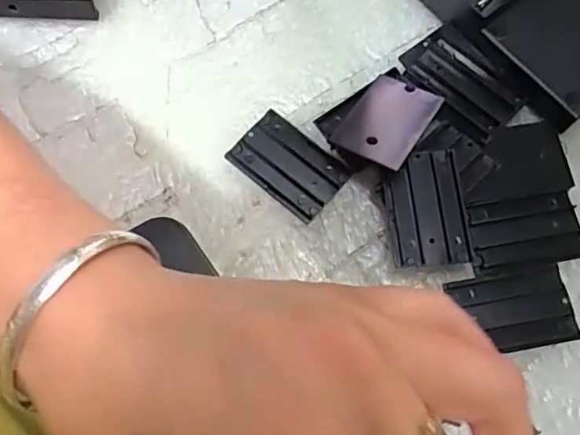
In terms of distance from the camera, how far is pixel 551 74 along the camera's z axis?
0.920 ft

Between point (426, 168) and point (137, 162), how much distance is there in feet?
0.47

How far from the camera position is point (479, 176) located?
0.901 ft

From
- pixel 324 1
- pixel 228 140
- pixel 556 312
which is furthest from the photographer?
pixel 324 1

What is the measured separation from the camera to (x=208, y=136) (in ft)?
0.94

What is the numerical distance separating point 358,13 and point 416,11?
0.103ft

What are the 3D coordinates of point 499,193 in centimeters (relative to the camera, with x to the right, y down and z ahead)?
(10.0, -1.1, 27.5)

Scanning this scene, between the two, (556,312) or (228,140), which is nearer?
(556,312)

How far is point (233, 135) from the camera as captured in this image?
288 millimetres

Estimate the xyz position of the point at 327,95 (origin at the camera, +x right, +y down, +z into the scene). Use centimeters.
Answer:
(2.0, -6.5, 30.0)

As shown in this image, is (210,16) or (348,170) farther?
(210,16)

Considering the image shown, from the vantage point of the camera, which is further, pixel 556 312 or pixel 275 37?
pixel 275 37

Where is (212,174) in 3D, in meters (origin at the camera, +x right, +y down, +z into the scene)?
(-0.039, -0.021, 0.283)

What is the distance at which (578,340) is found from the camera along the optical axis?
26.2cm

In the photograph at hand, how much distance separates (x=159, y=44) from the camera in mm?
308

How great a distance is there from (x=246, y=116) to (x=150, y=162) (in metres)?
0.05

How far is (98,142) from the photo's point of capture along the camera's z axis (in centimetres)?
28.8

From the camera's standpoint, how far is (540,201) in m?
0.28

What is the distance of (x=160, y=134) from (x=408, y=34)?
144 millimetres

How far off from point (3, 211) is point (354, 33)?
8.52 inches

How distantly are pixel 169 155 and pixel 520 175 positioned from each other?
17.3 centimetres

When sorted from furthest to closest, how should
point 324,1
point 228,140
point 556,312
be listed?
1. point 324,1
2. point 228,140
3. point 556,312

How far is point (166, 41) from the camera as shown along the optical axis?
30.8 cm
